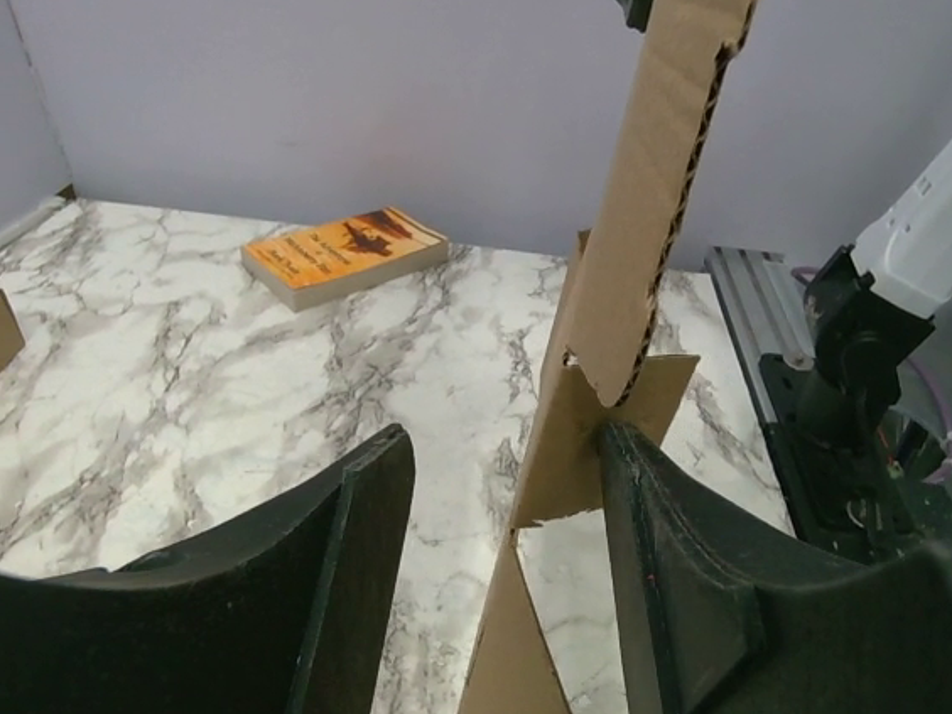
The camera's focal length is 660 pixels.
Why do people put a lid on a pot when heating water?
A lid traps heat so the water boils sooner.

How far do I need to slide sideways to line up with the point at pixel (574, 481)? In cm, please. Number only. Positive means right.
1.6

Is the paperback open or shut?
The paperback is shut.

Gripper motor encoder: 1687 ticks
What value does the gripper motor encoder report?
The gripper motor encoder reports 1687 ticks.

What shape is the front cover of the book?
Rectangular

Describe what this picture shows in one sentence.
Two dark gripper fingers reach over a white marble-patterned surface with pieces of brown cardboard, an orange-covered book and some robot hardware on the right.

